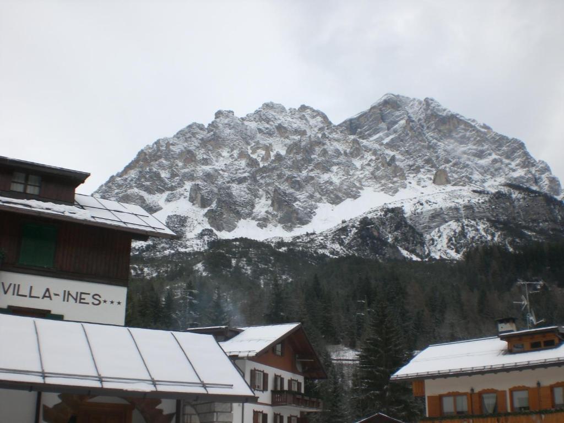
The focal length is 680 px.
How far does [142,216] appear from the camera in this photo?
83.9ft

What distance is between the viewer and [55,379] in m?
13.5

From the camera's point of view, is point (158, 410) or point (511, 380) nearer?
point (158, 410)

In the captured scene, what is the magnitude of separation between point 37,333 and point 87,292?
7.75m

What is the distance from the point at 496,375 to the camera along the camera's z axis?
29.4 m

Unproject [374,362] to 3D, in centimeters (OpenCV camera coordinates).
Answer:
(794, 1289, 5825)

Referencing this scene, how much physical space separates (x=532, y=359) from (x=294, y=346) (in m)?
19.1

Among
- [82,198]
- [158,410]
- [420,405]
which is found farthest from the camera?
[420,405]

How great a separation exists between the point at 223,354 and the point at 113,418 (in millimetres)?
3091

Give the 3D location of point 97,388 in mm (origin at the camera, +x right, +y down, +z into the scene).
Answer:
(-3738, 3570, 13766)

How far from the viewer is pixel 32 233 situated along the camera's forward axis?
22609 mm

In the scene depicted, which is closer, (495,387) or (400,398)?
(495,387)

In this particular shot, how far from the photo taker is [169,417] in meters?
16.2

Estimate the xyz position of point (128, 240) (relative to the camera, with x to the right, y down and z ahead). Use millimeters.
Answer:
(-5393, 1013, 23844)

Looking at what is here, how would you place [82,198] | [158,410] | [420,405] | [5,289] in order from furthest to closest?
[420,405] > [82,198] > [5,289] > [158,410]

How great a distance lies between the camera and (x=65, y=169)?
2420cm

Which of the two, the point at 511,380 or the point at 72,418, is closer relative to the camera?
the point at 72,418

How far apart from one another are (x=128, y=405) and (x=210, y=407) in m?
2.09

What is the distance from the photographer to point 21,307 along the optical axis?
857 inches

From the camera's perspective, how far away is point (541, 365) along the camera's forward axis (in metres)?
27.5

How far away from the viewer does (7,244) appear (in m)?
22.3

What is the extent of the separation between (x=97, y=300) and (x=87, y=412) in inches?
275

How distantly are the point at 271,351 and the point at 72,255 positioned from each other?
2058 centimetres
